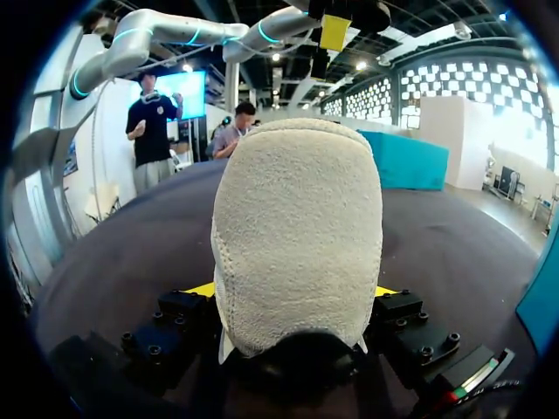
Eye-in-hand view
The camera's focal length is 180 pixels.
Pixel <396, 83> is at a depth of 4.1 m.
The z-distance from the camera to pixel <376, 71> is 4.3 m.
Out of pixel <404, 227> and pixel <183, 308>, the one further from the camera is pixel <404, 227>.
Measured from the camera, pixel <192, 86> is 1.6 m away.
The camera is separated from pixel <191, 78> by 1.5 m.
